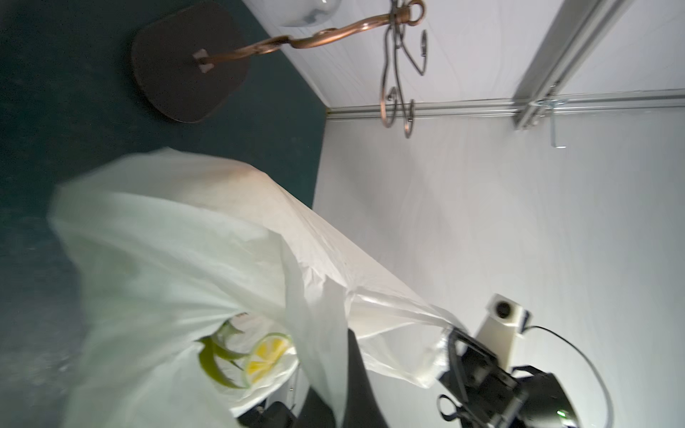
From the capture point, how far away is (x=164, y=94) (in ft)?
1.068

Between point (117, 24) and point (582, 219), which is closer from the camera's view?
point (117, 24)

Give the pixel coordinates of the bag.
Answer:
[166, 259]

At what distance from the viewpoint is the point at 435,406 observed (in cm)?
63.1

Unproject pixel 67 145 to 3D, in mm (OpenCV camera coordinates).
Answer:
(-293, -62, 259)

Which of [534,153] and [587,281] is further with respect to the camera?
[534,153]

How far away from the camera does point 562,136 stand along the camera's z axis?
60.3cm

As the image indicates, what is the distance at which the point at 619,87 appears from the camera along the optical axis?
1.701 feet

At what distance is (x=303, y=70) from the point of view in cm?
63.3

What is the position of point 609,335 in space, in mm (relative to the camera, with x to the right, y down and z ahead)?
(592, 263, 522)

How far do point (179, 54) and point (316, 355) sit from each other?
1.370ft

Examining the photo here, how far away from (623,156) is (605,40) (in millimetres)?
297

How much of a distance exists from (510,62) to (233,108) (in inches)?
22.45

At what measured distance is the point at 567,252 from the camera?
0.569 m

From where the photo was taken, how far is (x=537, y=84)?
1.663ft

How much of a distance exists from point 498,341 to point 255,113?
547mm

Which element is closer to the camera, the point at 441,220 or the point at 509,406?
the point at 509,406

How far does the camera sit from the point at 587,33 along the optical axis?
351 millimetres
